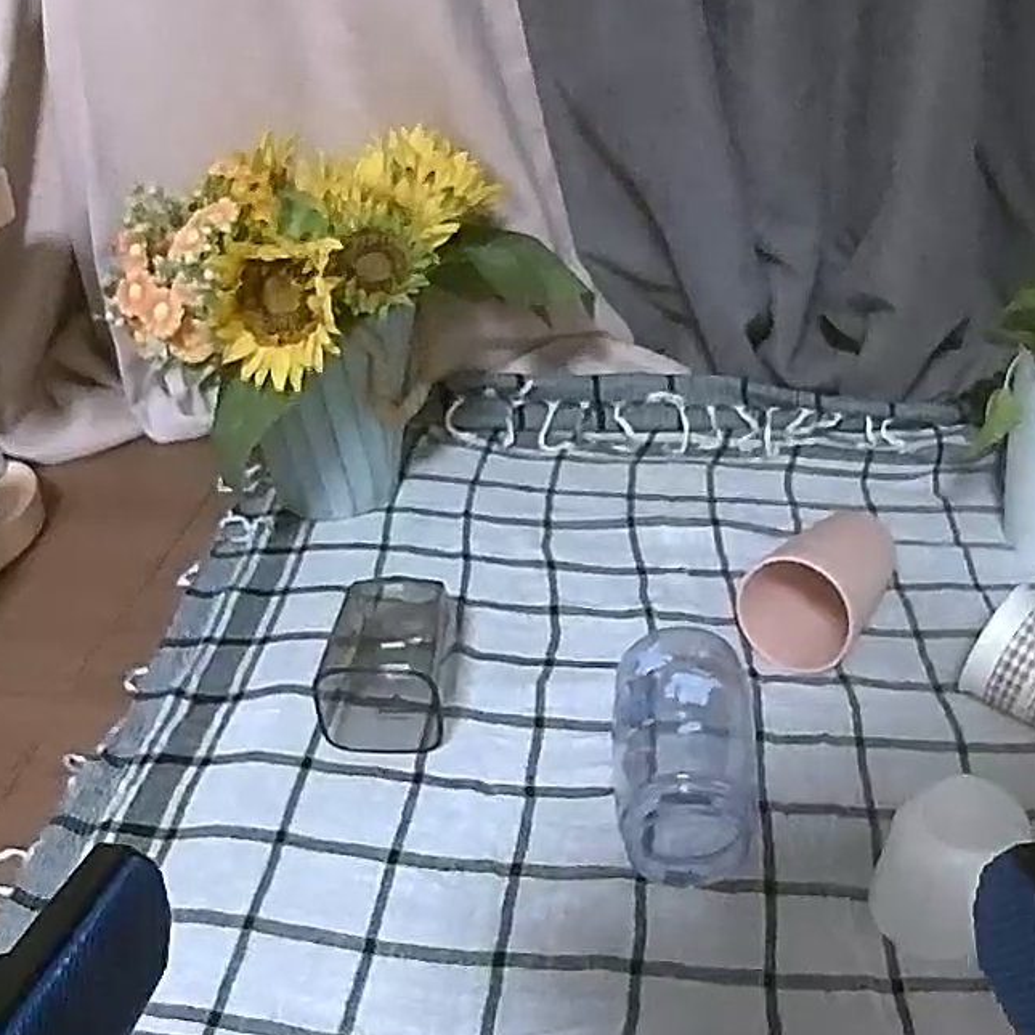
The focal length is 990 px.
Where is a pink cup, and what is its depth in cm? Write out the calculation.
Pixel: (809, 592)
Endpoints: (776, 548), (859, 631)
Size in pixels = √((859 − 776)² + (631 − 548)²) = 117 px
Real size ≈ 7.1 cm
Distance from the camera = focal length × real size / size in pixels = 990 × 7.1 / 117 = 60.1 cm
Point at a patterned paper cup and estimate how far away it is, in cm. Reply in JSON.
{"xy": [1032, 666], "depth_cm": 49.7}
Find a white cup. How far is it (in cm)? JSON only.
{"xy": [952, 825], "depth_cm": 38.6}
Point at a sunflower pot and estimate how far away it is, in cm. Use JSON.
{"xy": [337, 448], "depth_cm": 68.6}
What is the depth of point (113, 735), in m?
0.522
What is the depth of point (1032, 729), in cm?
52.5
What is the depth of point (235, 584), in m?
0.646
